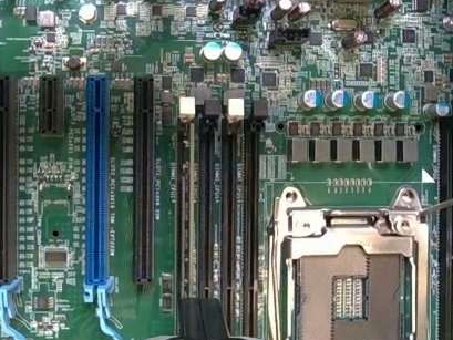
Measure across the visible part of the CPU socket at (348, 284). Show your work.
True size: about 7.7 cm
Endpoints: (269, 284), (429, 284)
Apparent size = 429 - 269 = 160 px
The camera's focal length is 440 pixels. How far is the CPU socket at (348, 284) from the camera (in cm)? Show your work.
Distance from the camera = focal length * true size / apparent size = 440 * 7.7 / 160 = 21.2 cm
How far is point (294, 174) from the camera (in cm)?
20.2
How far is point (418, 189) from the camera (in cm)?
20.5
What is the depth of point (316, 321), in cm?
20.0
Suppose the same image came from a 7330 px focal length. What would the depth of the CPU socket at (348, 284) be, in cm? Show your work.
Distance from the camera = focal length * true size / apparent size = 7330 * 7.7 / 160 = 352.8 cm
